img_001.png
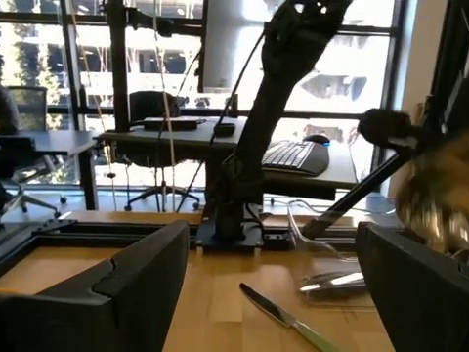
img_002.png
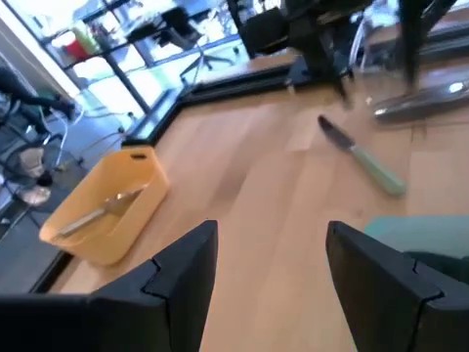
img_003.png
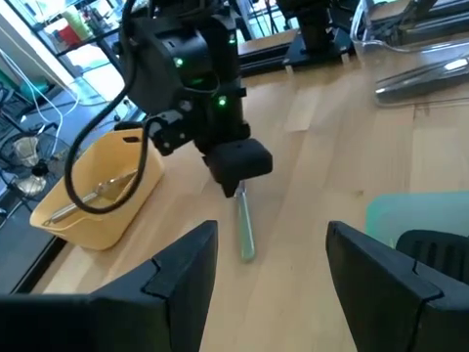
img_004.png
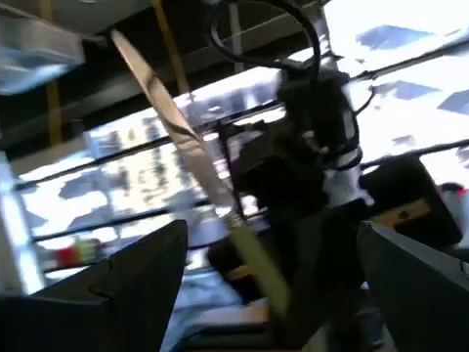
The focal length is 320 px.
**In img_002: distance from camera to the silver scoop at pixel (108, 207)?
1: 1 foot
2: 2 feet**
2

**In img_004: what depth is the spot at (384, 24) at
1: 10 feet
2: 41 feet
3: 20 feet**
1

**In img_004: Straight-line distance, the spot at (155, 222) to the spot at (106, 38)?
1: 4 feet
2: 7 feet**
2

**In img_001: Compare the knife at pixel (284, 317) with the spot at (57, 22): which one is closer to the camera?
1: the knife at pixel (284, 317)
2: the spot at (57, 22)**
1

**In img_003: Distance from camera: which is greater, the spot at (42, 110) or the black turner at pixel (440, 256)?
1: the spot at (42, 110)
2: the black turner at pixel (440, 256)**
1

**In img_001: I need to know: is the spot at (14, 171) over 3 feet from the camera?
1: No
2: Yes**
2

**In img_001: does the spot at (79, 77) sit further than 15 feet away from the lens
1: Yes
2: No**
2

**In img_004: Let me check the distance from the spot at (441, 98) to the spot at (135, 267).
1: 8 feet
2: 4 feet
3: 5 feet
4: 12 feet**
4

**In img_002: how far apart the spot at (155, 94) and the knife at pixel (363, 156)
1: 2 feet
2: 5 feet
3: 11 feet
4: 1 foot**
3

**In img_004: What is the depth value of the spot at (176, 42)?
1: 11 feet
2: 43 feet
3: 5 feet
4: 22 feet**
1

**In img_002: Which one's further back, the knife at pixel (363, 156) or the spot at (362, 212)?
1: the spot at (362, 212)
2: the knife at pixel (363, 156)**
2

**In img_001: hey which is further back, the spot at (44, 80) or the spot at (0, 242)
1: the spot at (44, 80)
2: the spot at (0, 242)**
1

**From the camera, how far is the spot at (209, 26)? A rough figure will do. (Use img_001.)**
3 feet

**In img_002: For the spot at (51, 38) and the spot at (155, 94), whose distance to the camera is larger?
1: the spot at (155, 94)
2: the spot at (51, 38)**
2

